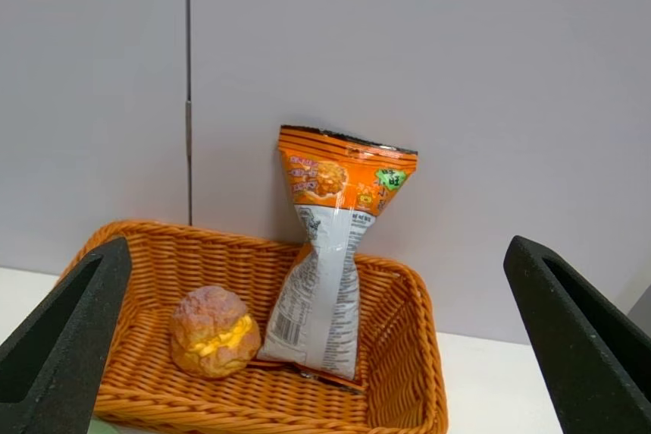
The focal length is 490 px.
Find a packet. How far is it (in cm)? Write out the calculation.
Location: (345, 171)
Edge pixels: (297, 364), (351, 136)
Size in pixels = sqrt((351 - 297)^2 + (364 - 136)^2) = 234 px
Real size: about 18.6 cm
Distance = focal length * real size / size in pixels = 490 * 18.6 / 234 = 38.9 cm
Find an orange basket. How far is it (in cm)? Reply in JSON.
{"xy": [180, 264], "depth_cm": 46.3}
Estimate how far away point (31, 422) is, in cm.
6.9
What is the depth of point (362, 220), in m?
0.36
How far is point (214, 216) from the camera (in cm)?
44.9
